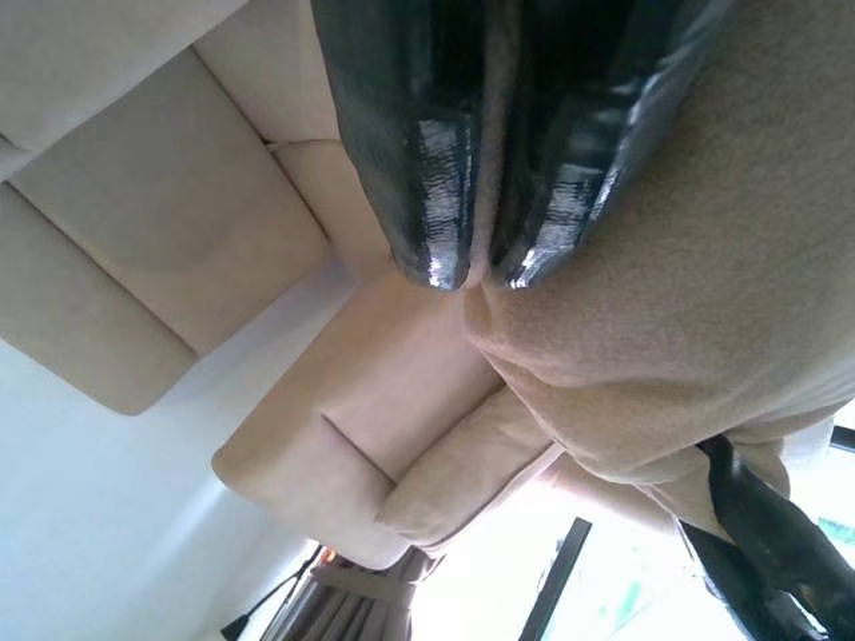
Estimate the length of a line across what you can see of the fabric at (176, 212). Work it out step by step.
Actual span ~ 35.6 cm
Opposite edges: (104, 270), (261, 145)
Span in the image = sqrt((261 - 104)**2 + (270 - 145)**2) = 201 px
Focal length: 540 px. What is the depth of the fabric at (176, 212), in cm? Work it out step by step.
Depth = focal length * actual span / span in the image = 540 * 35.6 / 201 = 95.6 cm
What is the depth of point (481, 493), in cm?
87.0
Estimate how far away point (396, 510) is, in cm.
89.5
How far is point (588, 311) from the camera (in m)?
0.097
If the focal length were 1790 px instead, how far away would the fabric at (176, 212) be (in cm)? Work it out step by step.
Depth = focal length * actual span / span in the image = 1790 * 35.6 / 201 = 317.0 cm
